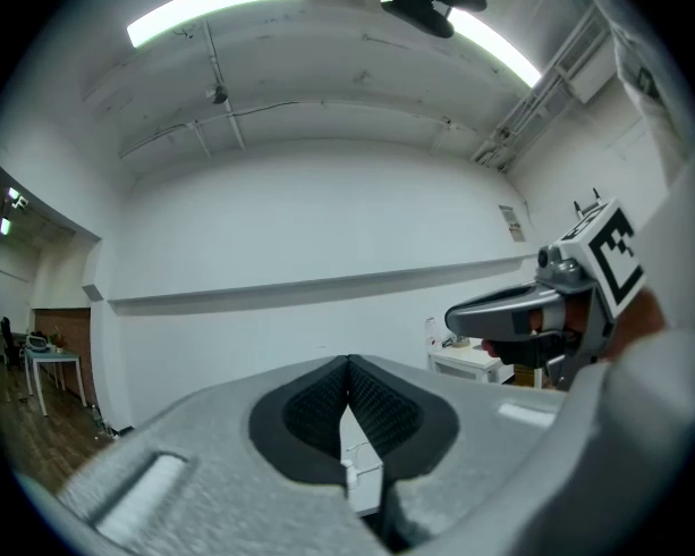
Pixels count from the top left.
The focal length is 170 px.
Input: Point column 378, row 136 closer than point column 257, row 314?
Output: nope
Input: Find out if point column 492, row 277 is farther than 3 m from the camera
Output: nope
Input: Judging by depth only, is point column 193, row 249 nearer to the viewer than point column 286, row 133?
Output: yep
Input: how far away is point column 401, row 351 from the camera in this shot
In metres, please. Just the number.
Output: 1.32
Input: What's the distance to point column 288, row 362 from the camera position in metres? Just the number.
Output: 1.21
Input: Could you tell me how far apart point column 401, row 351 and point column 288, row 362 really are in metres? Just the number.
Output: 0.91
Input: Length of the straight line joining point column 492, row 277 and point column 193, row 249 in metres? Just the number.
Output: 3.03
